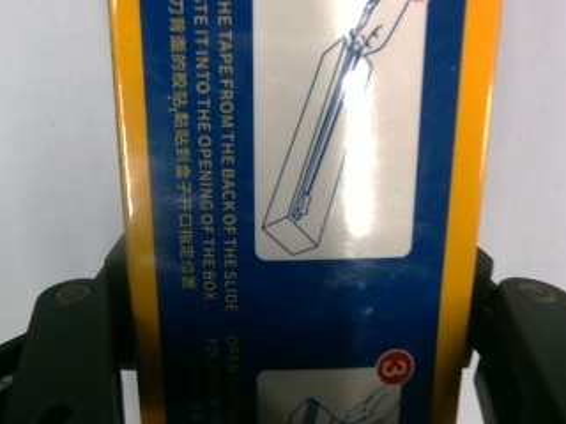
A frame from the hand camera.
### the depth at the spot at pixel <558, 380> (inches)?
2.1 inches

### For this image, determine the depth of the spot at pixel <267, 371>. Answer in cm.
7.5 centimetres

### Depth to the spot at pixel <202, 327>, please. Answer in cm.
7.2 centimetres

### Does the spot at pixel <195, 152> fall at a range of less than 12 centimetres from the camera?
Yes

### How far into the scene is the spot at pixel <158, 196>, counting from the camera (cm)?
6.6 centimetres

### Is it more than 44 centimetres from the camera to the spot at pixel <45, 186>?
No

